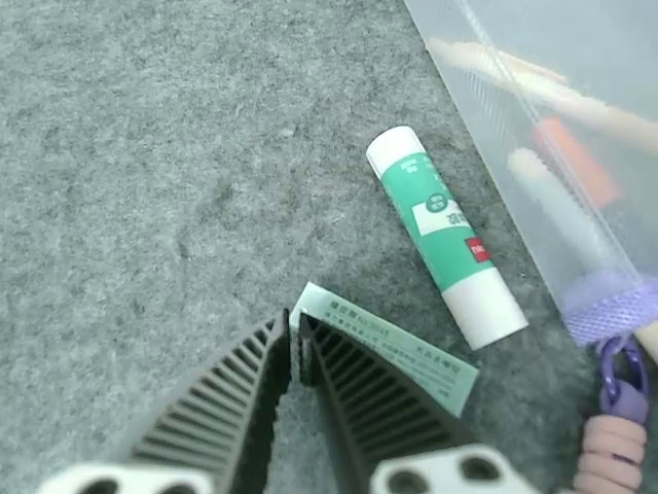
Query: How distant is pixel (389, 344) from pixel (227, 300) (cm)? Tell me briefly.
Result: The distance is about 6.0 centimeters.
Query: Estimate depth: pixel (414, 58). Answer in cm. Tell me briefly.
Result: Looks like 20.2 centimeters.
Query: Give me the range from the camera to the white-and-green glue stick at (443, 232). Answer in cm. Tell me briefly.
Result: About 15.2 centimeters.
Query: What depth would a depth sensor at the camera report for pixel (227, 300) (cm)? Tell me briefly.
Result: Roughly 16.6 centimeters.
Query: Pixel (555, 91) — depth (cm)? Tell me briefly.
Result: The depth is 19.3 centimeters.
